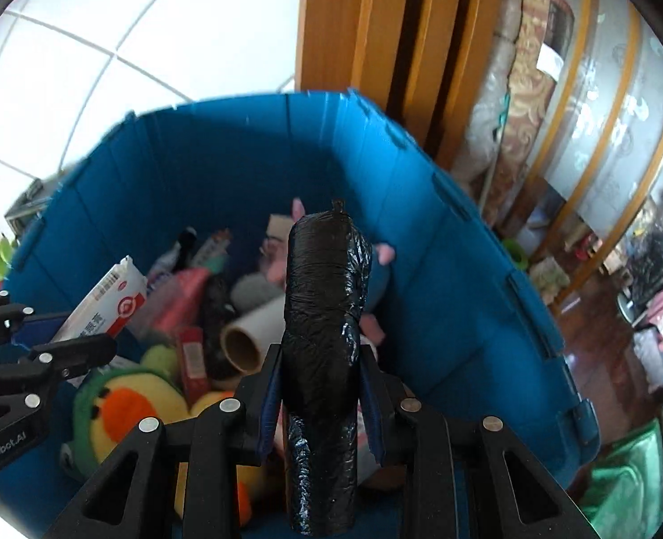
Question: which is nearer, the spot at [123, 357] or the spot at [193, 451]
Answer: the spot at [193, 451]

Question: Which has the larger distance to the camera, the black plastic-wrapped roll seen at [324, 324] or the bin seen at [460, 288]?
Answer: the bin

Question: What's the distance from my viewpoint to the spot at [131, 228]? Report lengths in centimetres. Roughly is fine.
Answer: 32 centimetres

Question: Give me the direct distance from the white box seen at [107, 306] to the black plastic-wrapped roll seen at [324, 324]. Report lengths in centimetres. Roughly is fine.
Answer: 11 centimetres

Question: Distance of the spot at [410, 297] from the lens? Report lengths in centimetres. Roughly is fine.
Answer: 26 centimetres

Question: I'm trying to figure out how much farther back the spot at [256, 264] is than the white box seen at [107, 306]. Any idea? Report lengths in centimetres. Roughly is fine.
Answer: 31 centimetres

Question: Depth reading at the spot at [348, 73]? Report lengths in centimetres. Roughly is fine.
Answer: 50 centimetres

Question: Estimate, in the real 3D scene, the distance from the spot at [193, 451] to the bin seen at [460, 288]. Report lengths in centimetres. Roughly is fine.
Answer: 20 centimetres

